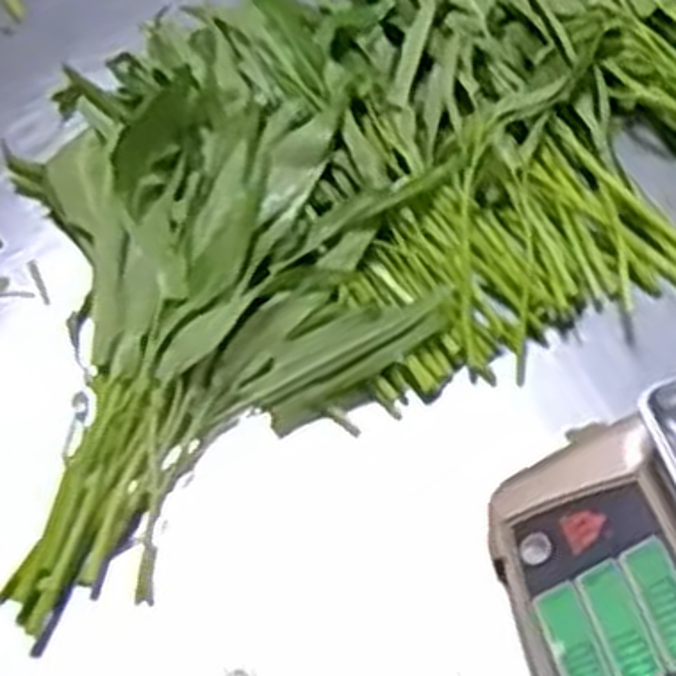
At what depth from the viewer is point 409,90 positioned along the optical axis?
0.831 metres

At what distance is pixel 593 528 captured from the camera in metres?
0.689

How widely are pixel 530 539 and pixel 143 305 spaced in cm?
26.6

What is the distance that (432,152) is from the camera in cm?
81.9

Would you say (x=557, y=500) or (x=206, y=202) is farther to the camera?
(x=206, y=202)

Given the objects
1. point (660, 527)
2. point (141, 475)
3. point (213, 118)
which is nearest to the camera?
point (660, 527)

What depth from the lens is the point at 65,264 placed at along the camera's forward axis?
838 mm

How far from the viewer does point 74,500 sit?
2.476ft

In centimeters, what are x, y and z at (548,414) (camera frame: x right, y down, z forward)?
(13.1, 4.7, 78.5)

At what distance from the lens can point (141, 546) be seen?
752mm

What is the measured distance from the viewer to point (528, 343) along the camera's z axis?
2.599ft

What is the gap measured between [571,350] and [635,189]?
13.0 centimetres

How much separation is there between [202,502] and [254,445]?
0.045m

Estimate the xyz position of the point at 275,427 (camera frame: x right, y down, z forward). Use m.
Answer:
(-0.036, 0.053, 0.778)

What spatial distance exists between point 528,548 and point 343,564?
0.111 m

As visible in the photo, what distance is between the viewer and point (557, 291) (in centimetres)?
79.6

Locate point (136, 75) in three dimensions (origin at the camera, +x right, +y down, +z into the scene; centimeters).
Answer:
(-13.9, -18.3, 89.1)

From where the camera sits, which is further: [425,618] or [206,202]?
[206,202]

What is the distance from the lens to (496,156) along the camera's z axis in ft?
2.674

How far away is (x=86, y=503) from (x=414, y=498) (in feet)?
0.621

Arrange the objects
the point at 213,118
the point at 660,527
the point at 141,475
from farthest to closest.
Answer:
1. the point at 213,118
2. the point at 141,475
3. the point at 660,527

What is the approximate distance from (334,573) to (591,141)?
0.336 metres
